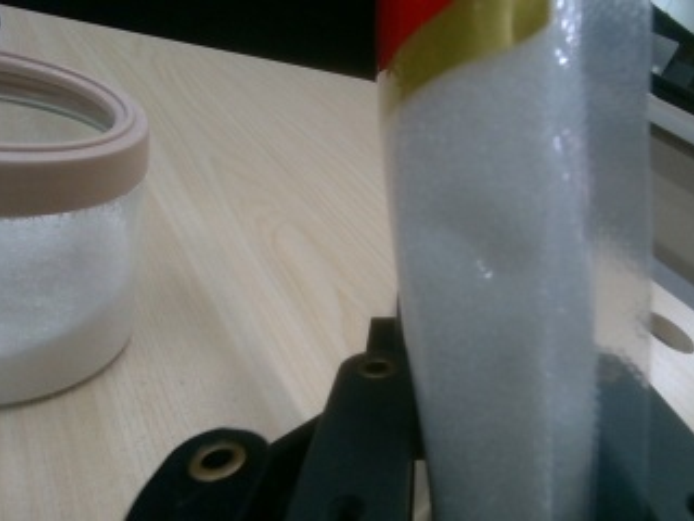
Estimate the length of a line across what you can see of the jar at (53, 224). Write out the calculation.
Actual size ≈ 11.1 cm
Endpoints: (53, 66), (53, 394)
Apparent size = 394 - 66 = 328 px
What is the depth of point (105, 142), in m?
0.133
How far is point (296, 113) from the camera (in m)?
0.483
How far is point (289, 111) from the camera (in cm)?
48.3
